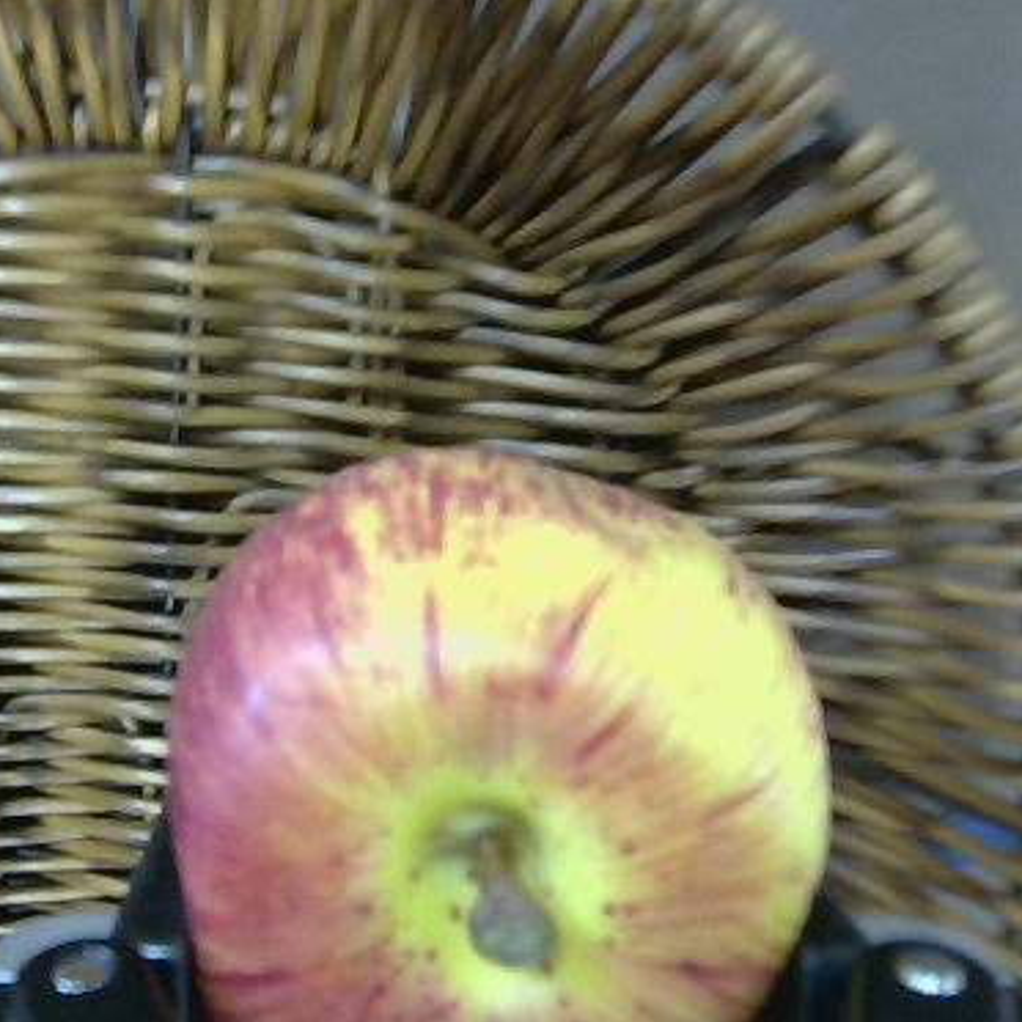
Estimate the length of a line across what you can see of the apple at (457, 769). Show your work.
Real size ≈ 5.9 cm
Opposite edges: (171, 769), (828, 769)
Apparent size = 828 - 171 = 657 px
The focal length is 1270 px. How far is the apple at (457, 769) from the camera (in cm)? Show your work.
Distance = focal length * real size / apparent size = 1270 * 5.9 / 657 = 11.4 cm
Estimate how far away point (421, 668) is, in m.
0.11
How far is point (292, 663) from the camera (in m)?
0.11
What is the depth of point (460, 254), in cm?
19.1
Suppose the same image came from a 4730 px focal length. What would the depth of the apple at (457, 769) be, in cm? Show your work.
Distance = focal length * real size / apparent size = 4730 * 5.9 / 657 = 42.5 cm
